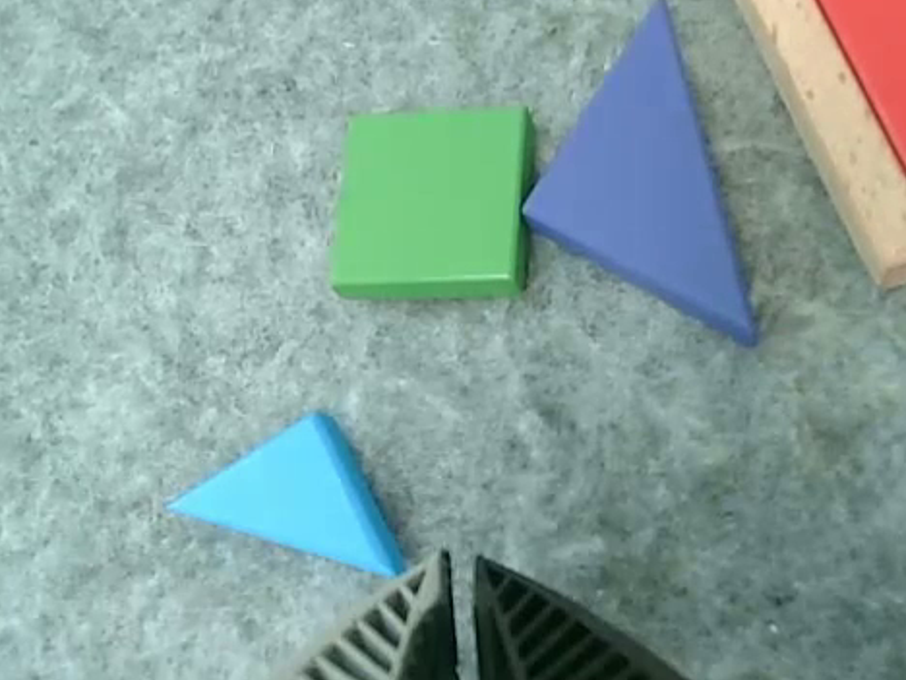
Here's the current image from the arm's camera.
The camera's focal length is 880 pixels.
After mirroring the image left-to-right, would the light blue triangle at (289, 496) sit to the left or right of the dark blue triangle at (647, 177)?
right

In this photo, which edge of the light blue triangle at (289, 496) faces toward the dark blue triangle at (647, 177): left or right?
right

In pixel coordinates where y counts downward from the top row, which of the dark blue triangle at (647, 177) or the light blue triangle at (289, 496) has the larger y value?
the light blue triangle

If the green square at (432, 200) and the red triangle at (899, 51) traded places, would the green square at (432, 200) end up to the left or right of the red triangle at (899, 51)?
right

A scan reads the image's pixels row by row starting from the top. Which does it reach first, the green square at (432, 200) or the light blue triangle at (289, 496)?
the green square

